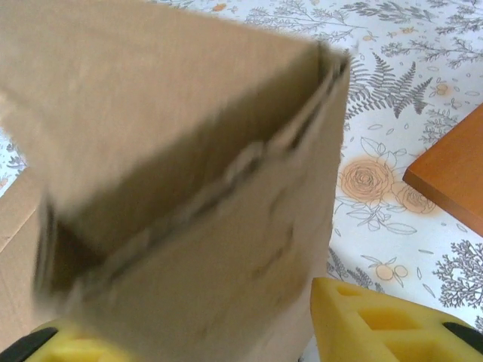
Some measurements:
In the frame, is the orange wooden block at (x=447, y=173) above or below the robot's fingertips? The orange wooden block at (x=447, y=173) appears above the robot's fingertips in the frame.
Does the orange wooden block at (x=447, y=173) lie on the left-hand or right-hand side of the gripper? Going by the photo, right.
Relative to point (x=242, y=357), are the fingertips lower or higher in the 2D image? In the 2D image, the fingertips appear higher than point (x=242, y=357).
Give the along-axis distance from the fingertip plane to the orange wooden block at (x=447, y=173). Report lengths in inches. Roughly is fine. About 5 in along the axis.
